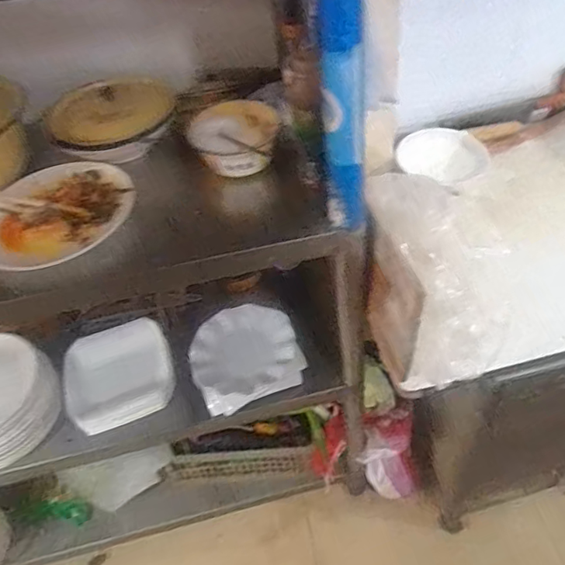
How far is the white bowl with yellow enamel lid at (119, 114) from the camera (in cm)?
90.9
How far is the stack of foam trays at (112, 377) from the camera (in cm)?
105.2
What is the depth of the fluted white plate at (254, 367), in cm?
109.9
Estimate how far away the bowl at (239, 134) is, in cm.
89.8
